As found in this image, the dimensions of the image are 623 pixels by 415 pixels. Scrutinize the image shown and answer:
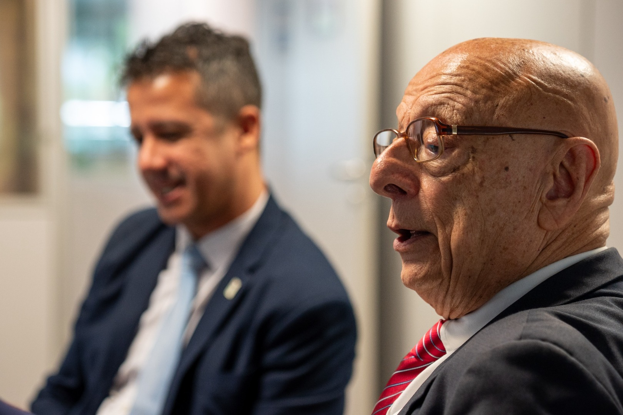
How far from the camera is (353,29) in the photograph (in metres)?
2.37

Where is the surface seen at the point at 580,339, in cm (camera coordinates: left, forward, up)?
(-26, 58, -13)

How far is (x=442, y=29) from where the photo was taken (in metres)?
1.70

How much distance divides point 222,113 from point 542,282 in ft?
3.39

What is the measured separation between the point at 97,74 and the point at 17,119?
0.42 metres

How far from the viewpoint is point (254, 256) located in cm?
140

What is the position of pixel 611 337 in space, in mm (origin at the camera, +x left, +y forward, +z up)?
(-307, 613, -133)

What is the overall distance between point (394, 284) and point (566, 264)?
1.70 meters

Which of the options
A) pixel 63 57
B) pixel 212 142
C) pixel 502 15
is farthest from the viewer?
pixel 63 57

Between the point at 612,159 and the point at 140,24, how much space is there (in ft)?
8.00

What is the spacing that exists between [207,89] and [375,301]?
4.13 ft

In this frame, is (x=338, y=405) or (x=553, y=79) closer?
(x=553, y=79)

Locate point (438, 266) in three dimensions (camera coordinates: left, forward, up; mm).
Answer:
(-153, 721, -71)

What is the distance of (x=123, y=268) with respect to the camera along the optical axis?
1.68m

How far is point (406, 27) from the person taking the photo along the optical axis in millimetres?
2189

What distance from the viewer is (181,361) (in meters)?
1.31

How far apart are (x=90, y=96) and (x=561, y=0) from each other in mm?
2244

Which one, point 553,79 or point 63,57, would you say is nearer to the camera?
point 553,79

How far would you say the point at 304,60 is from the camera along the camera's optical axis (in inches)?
99.7

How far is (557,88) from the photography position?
0.66 metres

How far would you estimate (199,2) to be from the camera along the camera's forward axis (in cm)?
266

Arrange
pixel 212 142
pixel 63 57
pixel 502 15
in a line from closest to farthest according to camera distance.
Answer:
pixel 502 15 < pixel 212 142 < pixel 63 57

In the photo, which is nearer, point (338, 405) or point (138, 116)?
point (338, 405)
